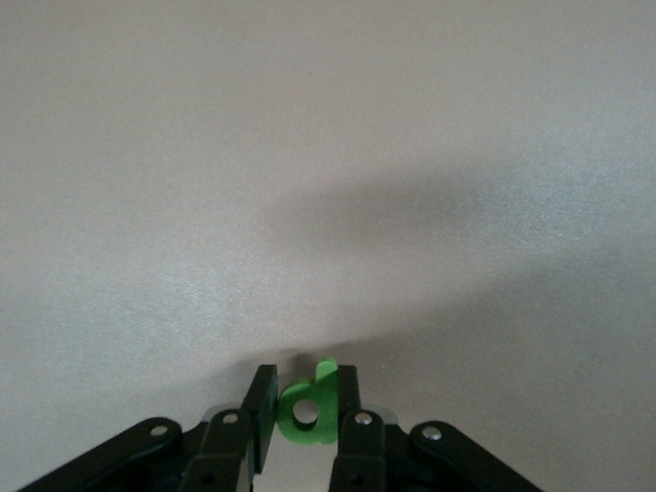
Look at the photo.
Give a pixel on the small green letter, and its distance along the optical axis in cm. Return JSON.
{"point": [308, 410], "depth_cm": 17.1}
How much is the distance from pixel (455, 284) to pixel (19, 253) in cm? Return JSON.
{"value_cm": 19.6}
